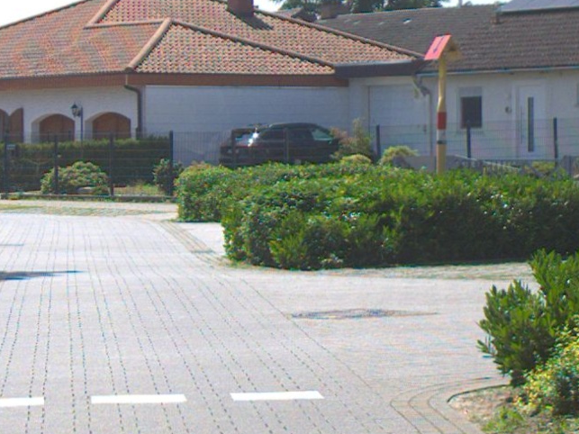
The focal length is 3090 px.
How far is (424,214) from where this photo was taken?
3430cm

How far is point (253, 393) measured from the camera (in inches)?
682

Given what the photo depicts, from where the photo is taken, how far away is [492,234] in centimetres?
3473

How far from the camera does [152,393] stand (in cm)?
1759

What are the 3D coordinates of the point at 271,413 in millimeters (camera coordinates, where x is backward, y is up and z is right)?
(-16199, -1022, -97)

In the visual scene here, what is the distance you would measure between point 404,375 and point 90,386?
1.88 metres

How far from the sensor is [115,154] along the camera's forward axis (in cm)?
7711

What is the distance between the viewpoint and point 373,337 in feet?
70.4

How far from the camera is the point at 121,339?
2196cm

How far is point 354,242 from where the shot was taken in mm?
34333

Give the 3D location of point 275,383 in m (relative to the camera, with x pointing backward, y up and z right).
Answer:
(-18.05, -0.97, -0.08)

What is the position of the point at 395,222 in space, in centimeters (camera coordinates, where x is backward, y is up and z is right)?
(-3405, -7, 117)

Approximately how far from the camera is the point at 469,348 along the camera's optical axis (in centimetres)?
2028
